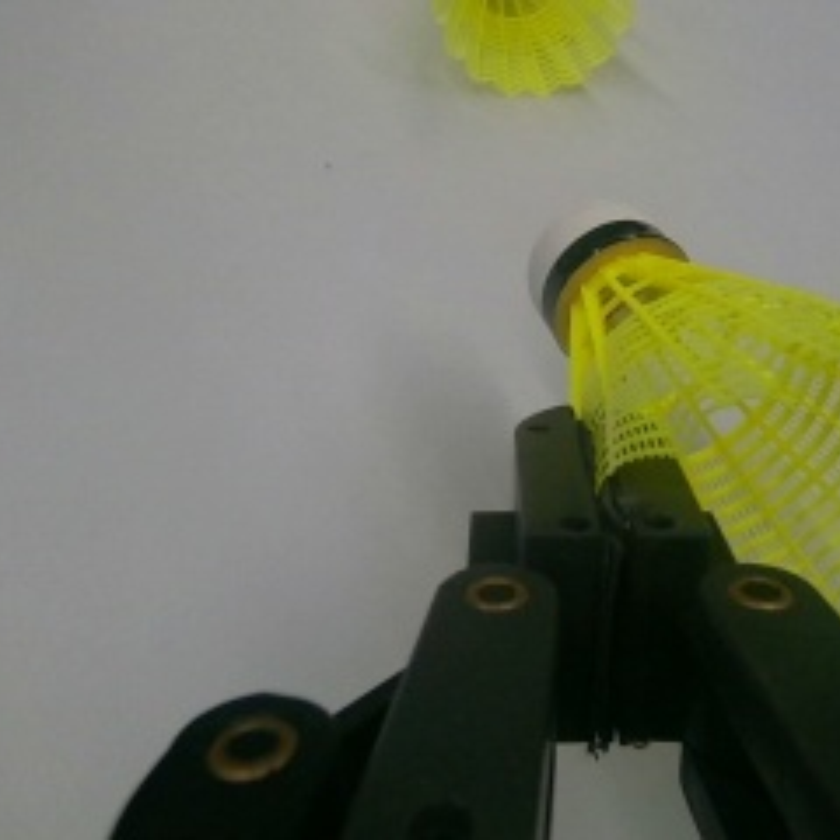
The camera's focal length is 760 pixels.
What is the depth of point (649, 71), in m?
0.27
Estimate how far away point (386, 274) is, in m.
0.20
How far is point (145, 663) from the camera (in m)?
0.14
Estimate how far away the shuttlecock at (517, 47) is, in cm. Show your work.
Actual span: about 5.6 cm
Edges: (446, 47), (614, 47)
Span in the image = 614 - 446 = 168 px
Distance = focal length * actual span / span in the image = 760 * 5.6 / 168 = 25.3 cm
